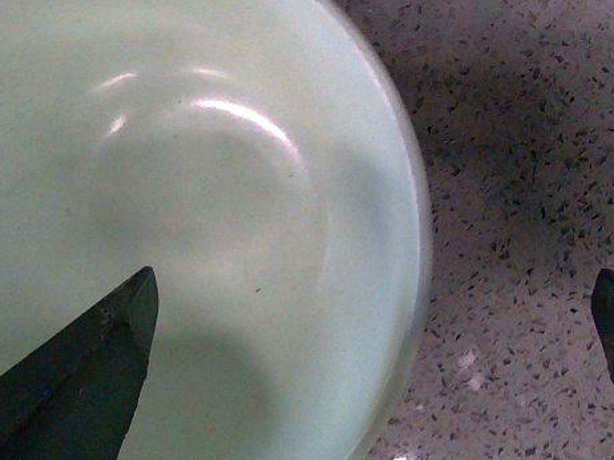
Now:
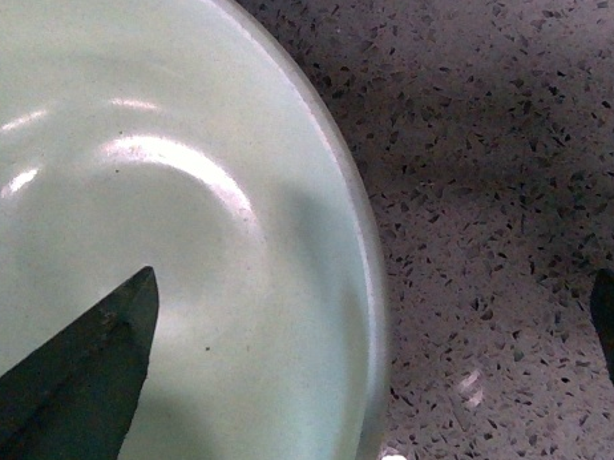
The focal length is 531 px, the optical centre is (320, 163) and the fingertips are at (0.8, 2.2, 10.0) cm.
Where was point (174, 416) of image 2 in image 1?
[229, 349]
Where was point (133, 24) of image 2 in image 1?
[205, 2]
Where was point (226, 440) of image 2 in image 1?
[278, 367]
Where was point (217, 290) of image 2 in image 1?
[265, 238]
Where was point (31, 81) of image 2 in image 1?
[107, 55]
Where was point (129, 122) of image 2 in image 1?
[196, 89]
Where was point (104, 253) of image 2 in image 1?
[165, 209]
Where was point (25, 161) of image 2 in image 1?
[99, 126]
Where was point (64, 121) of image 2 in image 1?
[135, 90]
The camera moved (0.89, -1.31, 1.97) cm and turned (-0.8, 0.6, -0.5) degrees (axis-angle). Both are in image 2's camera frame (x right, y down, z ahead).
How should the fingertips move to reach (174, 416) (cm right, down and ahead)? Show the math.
Same point in image 1: (229, 349)
Lens distortion: small
Corrected for the turn = (229, 349) rotated by (0.8, -0.6, 0.5) degrees = (222, 340)
Parallax in y = 340 - 416 = -76 px
Pixels from centre = 340 - 163 = 177 px
Depth = (focal length * move down - pixels from centre * move ahead) / parallax = (531 * (-1.31) - 177 * 1.97) / (-76) = (-695.61 - 348.69) / (-76) = -1044.3 / (-76) = 13.7 cm
Right of the camera = (x - centre x) * depth / focal length = (174 - 320) * 13.7 / 531 = -3.8 cm
Down from the camera = (y - centre y) * depth / focal length = (416 - 163) * 13.7 / 531 = 6.5 cm
From the fingertips = (right, down, depth) - fingertips = (-3.8, 6.5, 13.7) - (0.8, 2.2, 10.0) = (-4.6, 4.3, 3.7) cm
Between the fingers? no
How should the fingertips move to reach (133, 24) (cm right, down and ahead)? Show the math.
Same point in image 1: (205, 2)
Lens distortion: small
Corrected for the turn = (205, 2) rotated by (0.8, -0.6, 0.5) degrees = (200, -8)
Parallax in x = 200 - 133 = 67 px
Pixels from centre = 200 - 320 = -120 px
Depth = (focal length * move right - pixels from centre * move ahead) / parallax = (531 * 0.89 - (-120) * 1.97) / 67 = (472.59 - (-236.4)) / 67 = 708.99 / 67 = 10.6 cm
Right of the camera = (x - centre x) * depth / focal length = (133 - 320) * 10.6 / 531 = -3.7 cm
Down from the camera = (y - centre y) * depth / focal length = (24 - 163) * 10.6 / 531 = -2.8 cm
From the fingertips = (right, down, depth) - fingertips = (-3.7, -2.8, 10.6) - (0.8, 2.2, 10.0) = (-4.5, -5.0, 0.6) cm
Between the fingers? no
